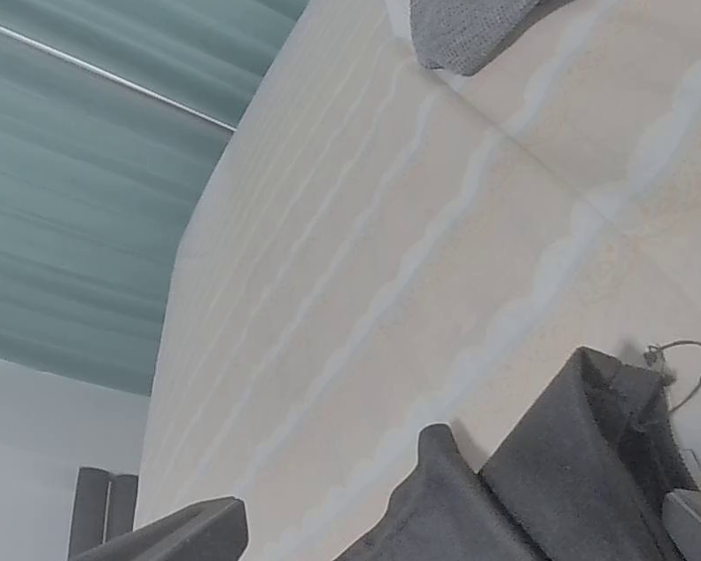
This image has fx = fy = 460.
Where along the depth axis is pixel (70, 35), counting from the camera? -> 1309 millimeters
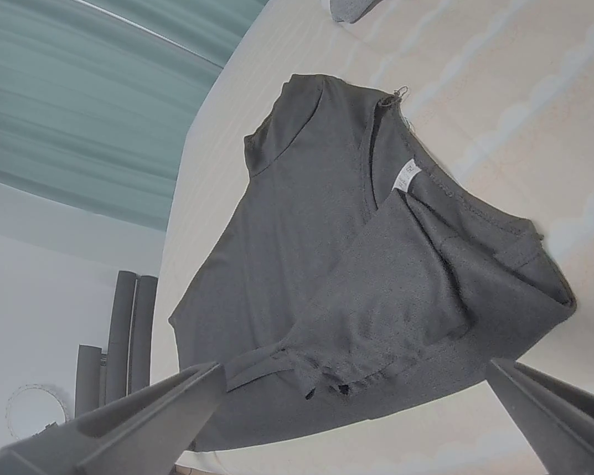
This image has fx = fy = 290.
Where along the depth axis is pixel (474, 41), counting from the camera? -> 169 millimeters
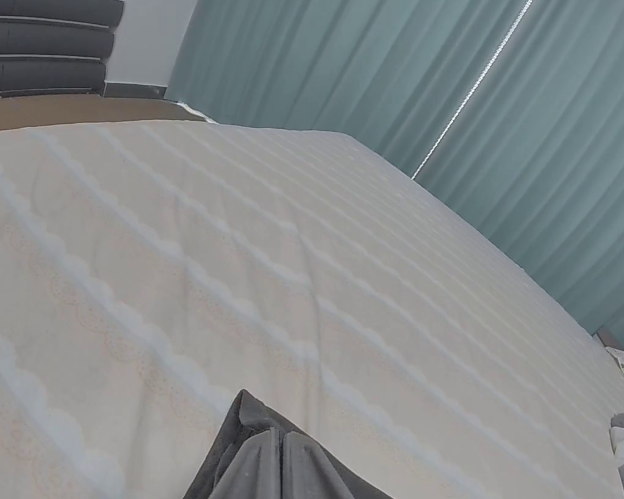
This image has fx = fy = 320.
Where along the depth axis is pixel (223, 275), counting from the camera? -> 263 millimeters
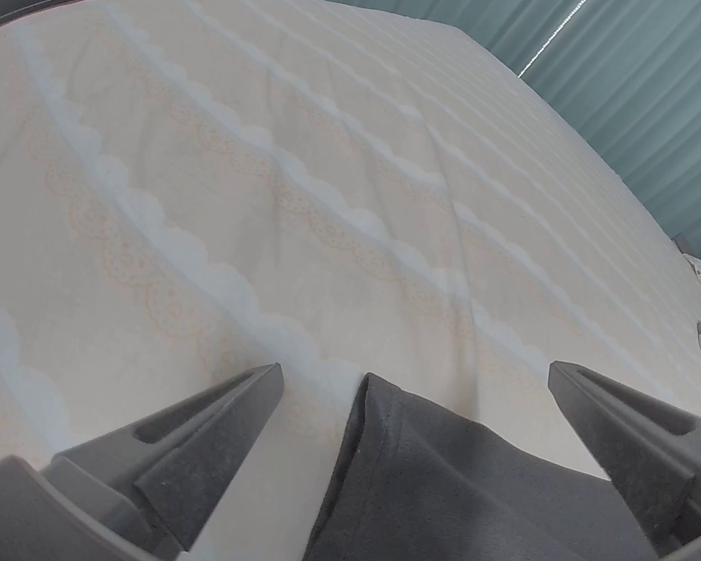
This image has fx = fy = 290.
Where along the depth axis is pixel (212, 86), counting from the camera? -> 165 millimeters
